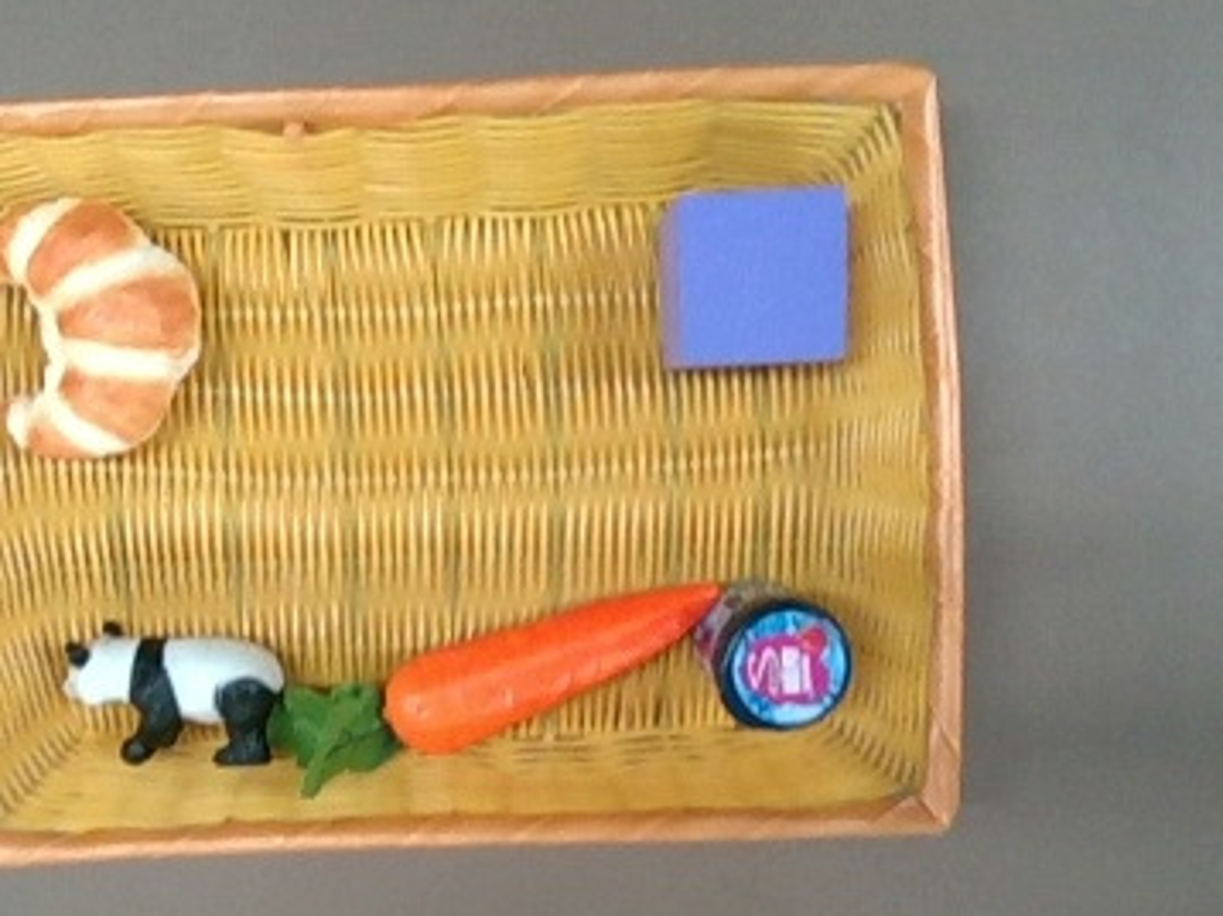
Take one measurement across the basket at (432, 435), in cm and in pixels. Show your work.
True size ≈ 27.6 cm
Edges: (396, 90), (427, 841)
Size in the image = √((427 - 396)² + (841 - 90)²) = 752 px
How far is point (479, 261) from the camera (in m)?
0.54
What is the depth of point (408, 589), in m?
0.56
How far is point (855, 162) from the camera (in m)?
0.50
